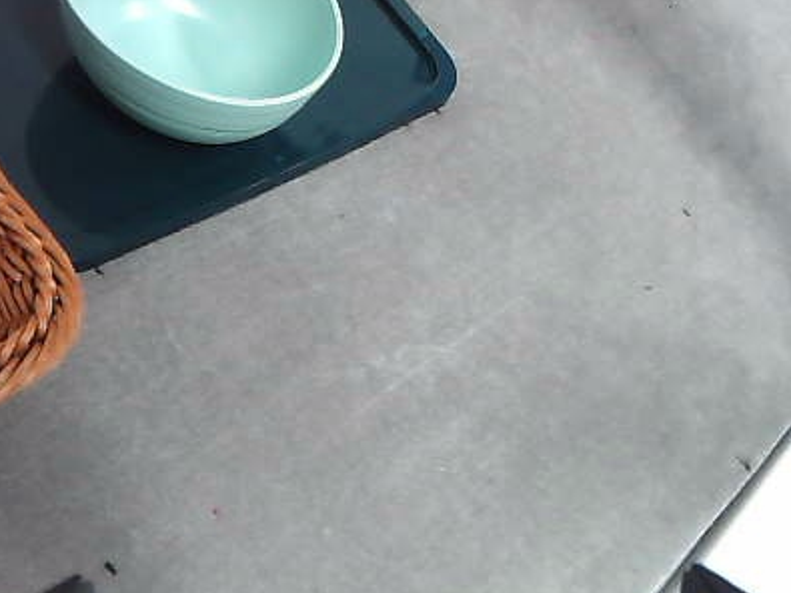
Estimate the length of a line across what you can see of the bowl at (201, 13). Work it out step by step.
True size ≈ 12.0 cm
Opposite edges: (63, 20), (343, 20)
Size in the image = 343 − 63 = 280 px
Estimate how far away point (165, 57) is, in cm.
43.1
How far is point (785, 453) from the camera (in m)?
0.489
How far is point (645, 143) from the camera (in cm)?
55.9
